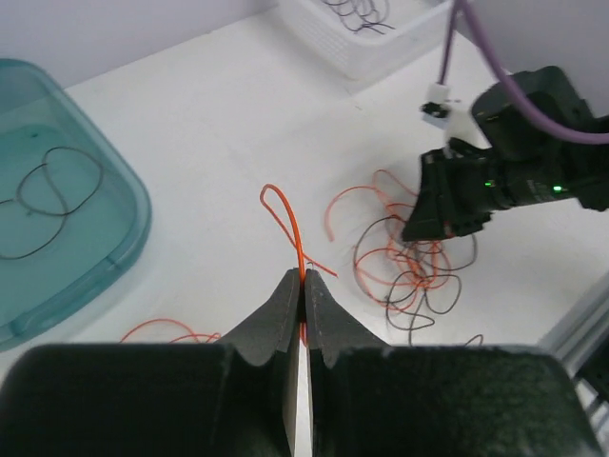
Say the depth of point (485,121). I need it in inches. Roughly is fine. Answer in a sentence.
Point (485,121) appears at a camera distance of 12 in.

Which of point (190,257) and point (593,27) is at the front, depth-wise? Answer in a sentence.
From the camera's viewpoint, the closer of point (190,257) and point (593,27) is point (190,257).

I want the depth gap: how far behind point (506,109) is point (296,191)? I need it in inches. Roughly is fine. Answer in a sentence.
The distance from the camera to point (296,191) exceeds that to point (506,109) by 9 in.

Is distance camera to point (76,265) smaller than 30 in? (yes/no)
yes

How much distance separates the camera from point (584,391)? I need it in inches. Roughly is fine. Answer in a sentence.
The camera sees point (584,391) at a depth of 17 in.

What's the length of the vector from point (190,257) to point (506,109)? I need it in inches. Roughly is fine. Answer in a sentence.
A string stretched from point (190,257) to point (506,109) would measure 15 in.

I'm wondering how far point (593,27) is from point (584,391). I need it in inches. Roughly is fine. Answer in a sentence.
The actual distance between point (584,391) and point (593,27) is close to 22 in.

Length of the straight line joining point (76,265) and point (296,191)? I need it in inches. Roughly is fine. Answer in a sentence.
Measured point to point, point (76,265) and point (296,191) are 12 in apart.

